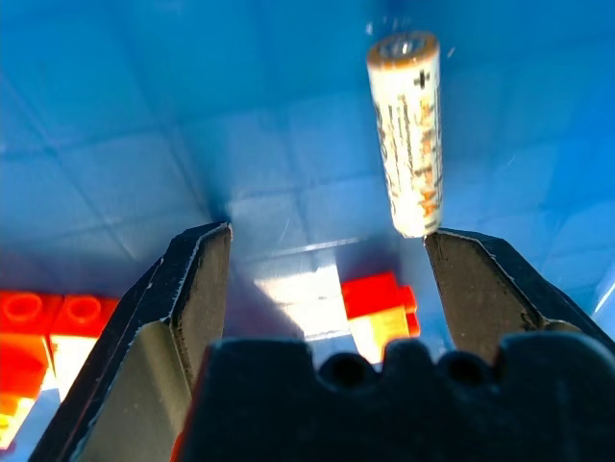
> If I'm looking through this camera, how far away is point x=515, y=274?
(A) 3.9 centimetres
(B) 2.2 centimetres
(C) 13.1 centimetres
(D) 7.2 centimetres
D
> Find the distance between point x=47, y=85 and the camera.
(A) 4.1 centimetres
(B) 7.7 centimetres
B
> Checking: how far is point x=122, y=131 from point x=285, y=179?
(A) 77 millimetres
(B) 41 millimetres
B
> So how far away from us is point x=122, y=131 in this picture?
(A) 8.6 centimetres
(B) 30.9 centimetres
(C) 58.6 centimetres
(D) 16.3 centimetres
A
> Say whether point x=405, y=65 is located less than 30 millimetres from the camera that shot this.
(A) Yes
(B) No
B
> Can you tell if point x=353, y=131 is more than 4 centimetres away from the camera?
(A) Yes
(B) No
A
